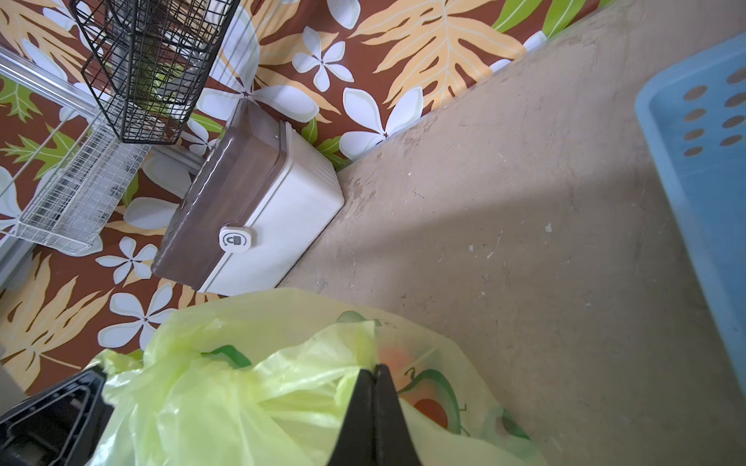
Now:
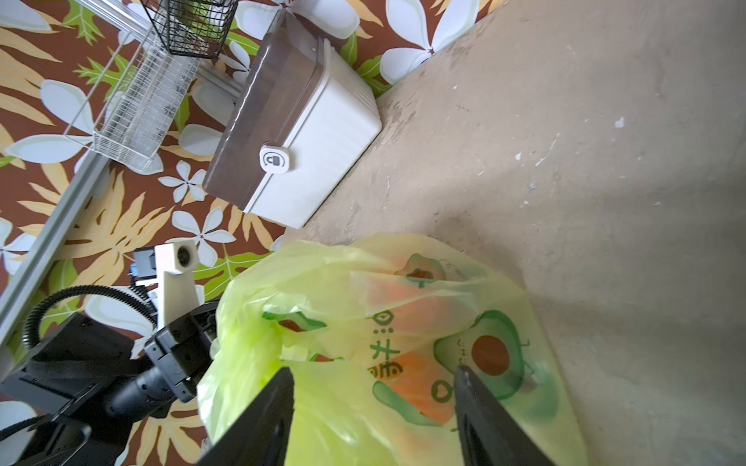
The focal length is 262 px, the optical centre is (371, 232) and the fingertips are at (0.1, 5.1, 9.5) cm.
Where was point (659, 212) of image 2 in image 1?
[590, 312]
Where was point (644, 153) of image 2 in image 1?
[571, 258]
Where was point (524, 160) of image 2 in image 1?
[477, 251]
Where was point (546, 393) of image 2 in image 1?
out of view
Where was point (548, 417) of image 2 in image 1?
out of view
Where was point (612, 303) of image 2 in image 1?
[568, 400]
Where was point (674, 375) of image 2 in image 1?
out of view
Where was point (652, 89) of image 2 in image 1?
[567, 203]
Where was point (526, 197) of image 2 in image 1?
[482, 288]
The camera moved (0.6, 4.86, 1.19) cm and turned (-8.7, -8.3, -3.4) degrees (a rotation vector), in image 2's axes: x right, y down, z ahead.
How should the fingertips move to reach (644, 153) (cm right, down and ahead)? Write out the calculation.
In image 1: (571, 258)
Lens distortion: small, but non-square pixels can throw off triangulation
Estimated depth ≈ 17.6 cm
Right of the camera ≈ 18.4 cm
Down from the camera ≈ -4.9 cm
Offset = (right, down, depth) − fingertips = (18.4, -4.9, 17.6) − (0.1, 5.1, 9.5) = (18.3, -10.0, 8.1) cm
Between the fingers? no
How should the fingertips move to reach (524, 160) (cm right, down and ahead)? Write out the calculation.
In image 1: (477, 251)
Lens distortion: small, but non-square pixels can throw off triangulation
Estimated depth ≈ 24.3 cm
Right of the camera ≈ 14.2 cm
Down from the camera ≈ -6.3 cm
Offset = (right, down, depth) − fingertips = (14.2, -6.3, 24.3) − (0.1, 5.1, 9.5) = (14.1, -11.4, 14.8) cm
Between the fingers? no
